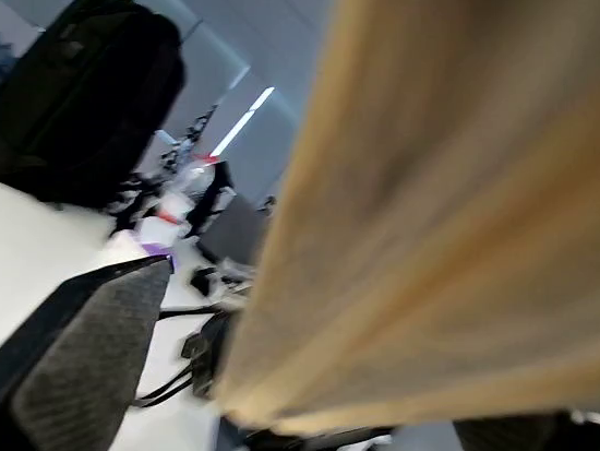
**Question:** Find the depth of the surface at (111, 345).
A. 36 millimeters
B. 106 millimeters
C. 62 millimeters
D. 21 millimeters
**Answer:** C

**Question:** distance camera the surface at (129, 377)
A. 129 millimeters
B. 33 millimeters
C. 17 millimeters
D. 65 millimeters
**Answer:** D

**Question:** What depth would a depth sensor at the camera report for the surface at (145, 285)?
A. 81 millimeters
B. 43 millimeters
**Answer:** A

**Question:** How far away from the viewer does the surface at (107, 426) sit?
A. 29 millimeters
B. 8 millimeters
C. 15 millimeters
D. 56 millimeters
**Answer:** D

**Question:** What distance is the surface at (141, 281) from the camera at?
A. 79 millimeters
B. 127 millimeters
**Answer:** A

